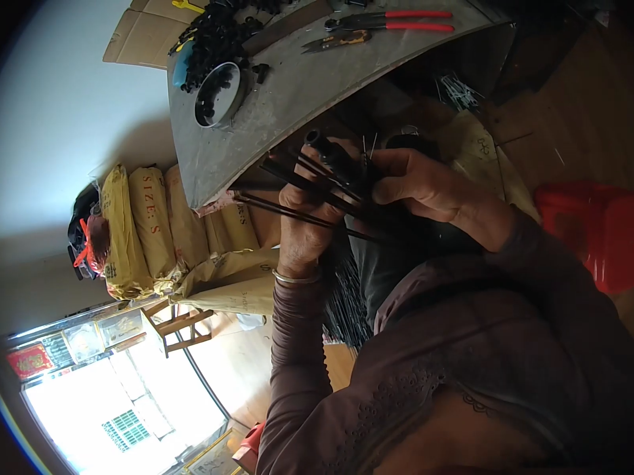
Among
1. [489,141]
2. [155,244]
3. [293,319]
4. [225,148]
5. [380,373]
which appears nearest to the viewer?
[380,373]

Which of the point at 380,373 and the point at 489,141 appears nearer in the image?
the point at 380,373

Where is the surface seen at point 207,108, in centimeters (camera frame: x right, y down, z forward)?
(-24.4, -27.8, 44.0)

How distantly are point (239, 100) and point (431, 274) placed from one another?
1.495ft

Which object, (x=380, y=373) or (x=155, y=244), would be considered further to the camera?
(x=155, y=244)

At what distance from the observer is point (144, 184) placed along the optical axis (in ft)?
3.409

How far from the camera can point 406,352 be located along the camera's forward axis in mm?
219

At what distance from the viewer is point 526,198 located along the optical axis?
73.5 centimetres

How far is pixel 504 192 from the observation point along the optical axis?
813 mm

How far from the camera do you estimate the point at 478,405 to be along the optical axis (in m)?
0.118

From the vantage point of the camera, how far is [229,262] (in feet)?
3.718

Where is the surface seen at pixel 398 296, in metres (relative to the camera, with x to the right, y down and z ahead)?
(0.140, 0.103, 0.400)

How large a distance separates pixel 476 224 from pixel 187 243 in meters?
1.169

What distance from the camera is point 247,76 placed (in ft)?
1.266

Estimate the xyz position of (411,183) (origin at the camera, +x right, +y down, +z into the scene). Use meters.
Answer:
(0.087, -0.050, 0.209)

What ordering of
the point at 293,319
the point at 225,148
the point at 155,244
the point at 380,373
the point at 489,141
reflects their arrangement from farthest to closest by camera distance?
the point at 155,244 → the point at 489,141 → the point at 225,148 → the point at 293,319 → the point at 380,373

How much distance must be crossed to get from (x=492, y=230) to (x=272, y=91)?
395 millimetres

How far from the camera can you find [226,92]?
0.441m

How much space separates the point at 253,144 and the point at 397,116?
32.00 inches

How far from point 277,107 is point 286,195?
0.225 m

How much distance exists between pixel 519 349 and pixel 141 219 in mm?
1370

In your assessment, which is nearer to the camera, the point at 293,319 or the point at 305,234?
the point at 305,234

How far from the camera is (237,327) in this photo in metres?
1.787
